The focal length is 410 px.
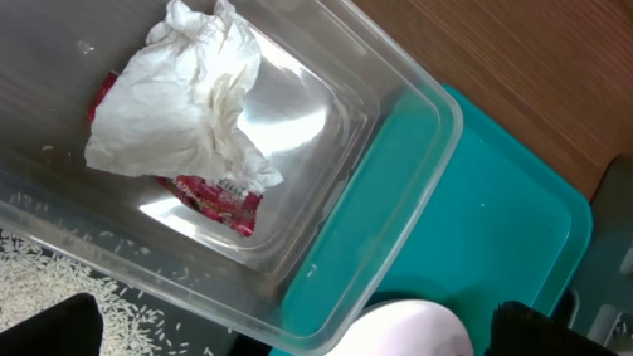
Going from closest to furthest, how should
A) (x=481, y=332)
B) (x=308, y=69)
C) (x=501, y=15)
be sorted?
1. (x=308, y=69)
2. (x=501, y=15)
3. (x=481, y=332)

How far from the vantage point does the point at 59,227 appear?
0.270 meters

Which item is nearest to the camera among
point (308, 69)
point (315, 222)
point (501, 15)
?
point (308, 69)

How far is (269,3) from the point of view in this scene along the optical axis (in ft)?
0.952

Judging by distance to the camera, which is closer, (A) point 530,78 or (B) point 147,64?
(B) point 147,64

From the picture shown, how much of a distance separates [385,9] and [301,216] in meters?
0.191

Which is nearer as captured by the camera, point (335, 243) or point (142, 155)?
point (142, 155)

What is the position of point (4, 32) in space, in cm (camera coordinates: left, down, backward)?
(19.7, -9.2, -24.5)

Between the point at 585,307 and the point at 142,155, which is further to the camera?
the point at 585,307

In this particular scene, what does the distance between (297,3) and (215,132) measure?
108mm

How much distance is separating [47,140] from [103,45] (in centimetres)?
7.4

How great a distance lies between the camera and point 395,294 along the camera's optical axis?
1.294 feet

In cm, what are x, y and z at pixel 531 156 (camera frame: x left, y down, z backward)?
(-21.9, -2.2, -42.4)

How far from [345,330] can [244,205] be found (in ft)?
0.341

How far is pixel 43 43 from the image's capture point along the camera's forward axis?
25.4 centimetres

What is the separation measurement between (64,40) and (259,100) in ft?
0.447

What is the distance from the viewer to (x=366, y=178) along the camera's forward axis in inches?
13.58

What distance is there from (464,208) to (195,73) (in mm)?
288

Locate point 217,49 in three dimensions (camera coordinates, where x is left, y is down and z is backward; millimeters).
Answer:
(64, -83, -260)

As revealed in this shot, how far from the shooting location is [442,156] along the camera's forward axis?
0.261 meters

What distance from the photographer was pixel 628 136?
19.39 inches

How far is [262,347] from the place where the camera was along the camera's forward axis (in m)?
0.347

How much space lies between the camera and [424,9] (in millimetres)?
363
